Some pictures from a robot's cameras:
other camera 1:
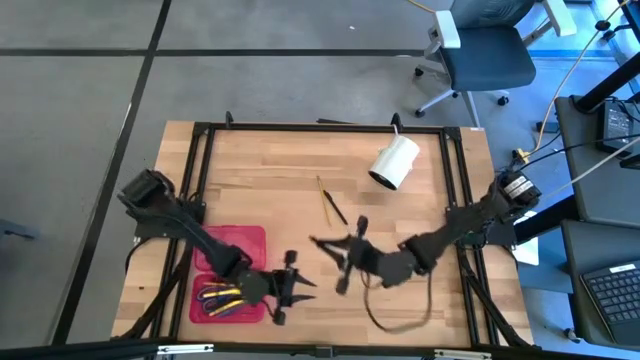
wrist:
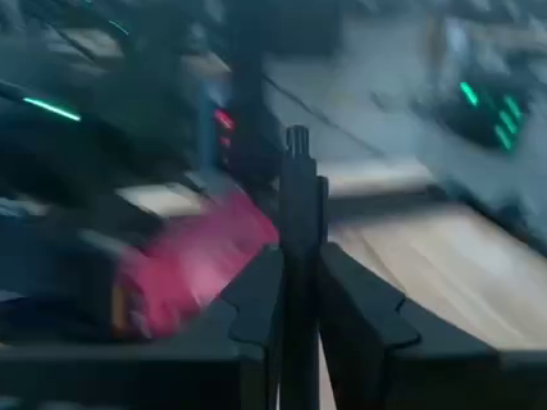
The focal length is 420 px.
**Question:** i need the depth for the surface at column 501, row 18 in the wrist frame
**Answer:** About 11.1 feet from the camera.

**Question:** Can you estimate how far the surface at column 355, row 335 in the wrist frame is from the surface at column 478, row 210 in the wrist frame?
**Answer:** About 2.3 feet.

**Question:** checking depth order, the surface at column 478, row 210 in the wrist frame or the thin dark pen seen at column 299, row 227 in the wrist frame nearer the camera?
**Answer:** It's the thin dark pen seen at column 299, row 227 in the wrist frame.

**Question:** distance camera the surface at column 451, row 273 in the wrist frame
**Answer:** Around 1.8 feet.

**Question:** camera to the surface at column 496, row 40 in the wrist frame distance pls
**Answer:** About 11.2 feet.

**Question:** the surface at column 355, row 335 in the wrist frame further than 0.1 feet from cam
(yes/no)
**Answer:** Yes.

